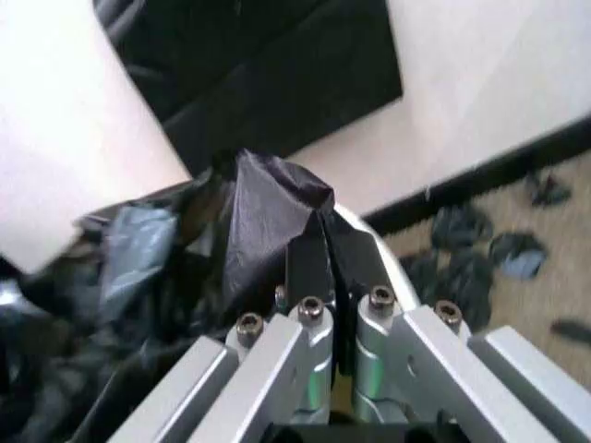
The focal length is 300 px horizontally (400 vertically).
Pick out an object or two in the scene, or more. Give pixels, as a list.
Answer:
- garbage bag (268, 217)

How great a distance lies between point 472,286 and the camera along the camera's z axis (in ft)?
1.403

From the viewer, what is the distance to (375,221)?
52.9 cm

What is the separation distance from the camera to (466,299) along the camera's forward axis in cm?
41.9

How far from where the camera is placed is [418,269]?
18.71 inches

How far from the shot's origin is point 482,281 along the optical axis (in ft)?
1.404

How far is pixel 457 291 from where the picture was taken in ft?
1.409

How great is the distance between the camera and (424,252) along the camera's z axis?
0.491m

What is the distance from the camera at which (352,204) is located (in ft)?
1.692
